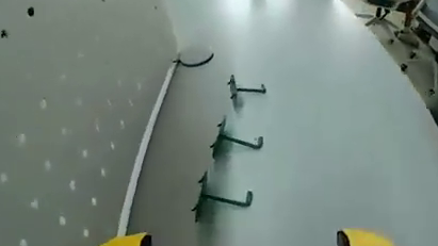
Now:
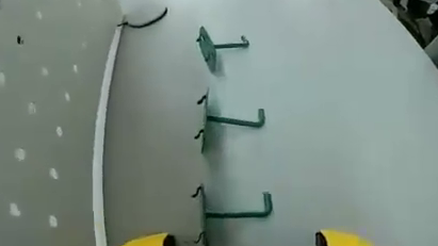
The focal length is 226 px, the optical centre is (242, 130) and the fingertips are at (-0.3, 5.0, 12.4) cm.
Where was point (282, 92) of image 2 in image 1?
[282, 127]
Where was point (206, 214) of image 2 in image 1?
[204, 195]
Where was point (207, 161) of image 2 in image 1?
[214, 163]
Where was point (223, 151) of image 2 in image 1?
[227, 160]
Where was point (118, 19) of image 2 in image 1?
[173, 55]
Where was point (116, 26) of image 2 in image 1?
[171, 61]
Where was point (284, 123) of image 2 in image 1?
[277, 148]
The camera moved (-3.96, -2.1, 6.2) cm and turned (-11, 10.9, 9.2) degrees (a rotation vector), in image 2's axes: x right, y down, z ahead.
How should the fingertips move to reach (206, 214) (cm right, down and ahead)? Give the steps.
Same point in image 1: (204, 195)
Lens distortion: small
With the camera's turn undone = (204, 195) rotated by (11, -10.9, -9.2) degrees = (168, 161)
Disparity in y = 161 - 214 = -53 px
Pixels from centre = 161 - 130 = 31 px
Depth = (focal length × move down - pixels from centre × move ahead) / disparity = (226 × (-2.1) - 31 × 6.2) / (-53) = (-474.6 - 192.2) / (-53) = -666.8 / (-53) = 12.6 cm
Right of the camera ≈ -2.1 cm
Down from the camera ≈ 4.9 cm
From the fingertips = (right, down, depth) - fingertips = (-2.1, 4.9, 12.6) - (-0.3, 5.0, 12.4) = (-1.8, -0.1, 0.2) cm
Between the fingers? yes
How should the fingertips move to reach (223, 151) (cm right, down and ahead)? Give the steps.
Same point in image 1: (227, 160)
Lens distortion: small
With the camera's turn undone = (227, 160) rotated by (11, -10.9, -9.2) degrees = (185, 122)
Disparity in x = 185 - 223 = -38 px
Pixels from centre = 185 - 242 = -57 px
Depth = (focal length × move right - pixels from centre × move ahead) / disparity = (226 × (-3.96) - (-57) × 6.2) / (-38) = (-894.96 - (-353.4)) / (-38) = -541.56 / (-38) = 14.3 cm
Right of the camera = (x - centre x) × depth / focal length = (223 - 242) × 14.3 / 226 = -1.2 cm
Down from the camera = (y - centre y) × depth / focal length = (151 - 130) × 14.3 / 226 = 1.3 cm
From the fingertips = (right, down, depth) - fingertips = (-1.2, 1.3, 14.3) - (-0.3, 5.0, 12.4) = (-0.9, -3.7, 1.9) cm
Between the fingers? no
